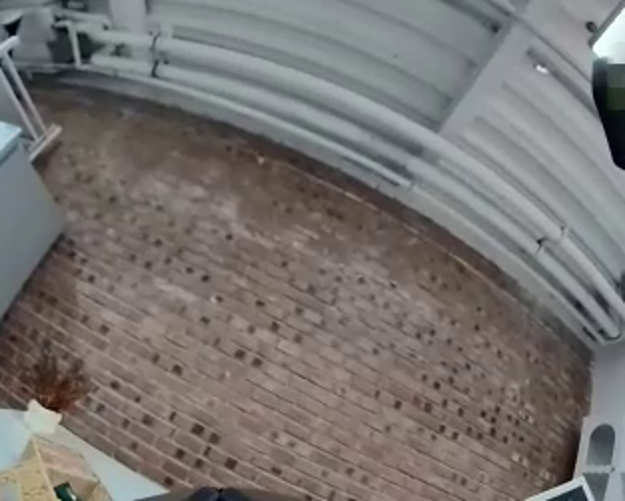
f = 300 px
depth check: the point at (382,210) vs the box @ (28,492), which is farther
point at (382,210)
